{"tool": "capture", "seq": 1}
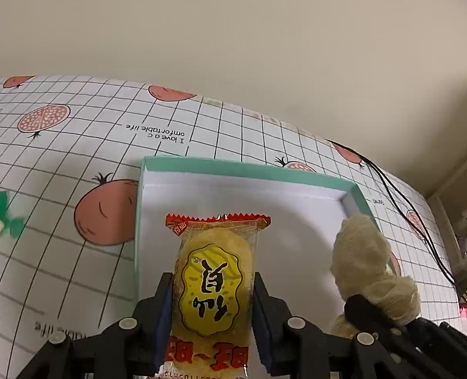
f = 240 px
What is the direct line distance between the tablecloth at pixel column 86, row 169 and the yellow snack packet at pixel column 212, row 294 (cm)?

16.5

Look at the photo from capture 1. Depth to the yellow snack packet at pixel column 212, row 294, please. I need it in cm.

9.4

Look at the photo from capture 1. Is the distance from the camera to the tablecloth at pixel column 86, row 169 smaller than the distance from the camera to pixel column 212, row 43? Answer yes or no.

Yes

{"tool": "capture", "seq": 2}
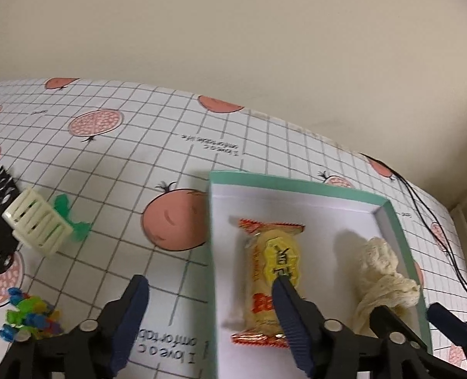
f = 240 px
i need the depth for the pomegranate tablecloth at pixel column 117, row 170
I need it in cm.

21.3

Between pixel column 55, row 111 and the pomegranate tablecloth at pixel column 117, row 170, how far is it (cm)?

17.1

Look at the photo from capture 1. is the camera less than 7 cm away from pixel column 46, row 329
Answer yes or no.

No

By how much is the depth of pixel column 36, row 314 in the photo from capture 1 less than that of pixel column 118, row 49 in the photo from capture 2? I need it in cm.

23.3

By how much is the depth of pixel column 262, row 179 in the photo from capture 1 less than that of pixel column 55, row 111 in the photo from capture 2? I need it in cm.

3.7

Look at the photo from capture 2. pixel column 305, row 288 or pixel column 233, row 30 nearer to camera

pixel column 305, row 288

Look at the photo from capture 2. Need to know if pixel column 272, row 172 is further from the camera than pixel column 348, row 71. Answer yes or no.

No

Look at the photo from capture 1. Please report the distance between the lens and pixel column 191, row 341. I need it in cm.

8.4

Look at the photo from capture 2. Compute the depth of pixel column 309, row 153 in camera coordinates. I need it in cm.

31.2

